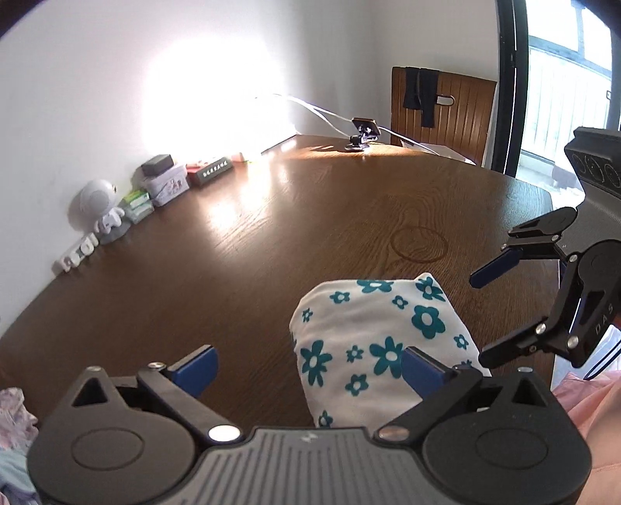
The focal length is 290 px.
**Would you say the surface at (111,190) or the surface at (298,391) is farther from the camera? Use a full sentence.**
Between the surface at (111,190) and the surface at (298,391), the one lying at greater depth is the surface at (111,190).

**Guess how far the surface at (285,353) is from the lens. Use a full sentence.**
The estimated depth of the surface at (285,353) from the camera is 0.258 m.

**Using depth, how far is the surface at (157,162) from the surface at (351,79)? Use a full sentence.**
The straight-line distance between the surface at (157,162) and the surface at (351,79) is 0.852 m.

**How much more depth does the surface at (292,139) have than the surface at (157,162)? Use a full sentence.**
Behind the surface at (157,162), at a greater camera distance, sits the surface at (292,139), by 0.205 m.

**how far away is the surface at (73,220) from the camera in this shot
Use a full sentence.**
The range from the camera to the surface at (73,220) is 0.449 m.

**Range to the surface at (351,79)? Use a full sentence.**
The camera sees the surface at (351,79) at a depth of 0.946 m.

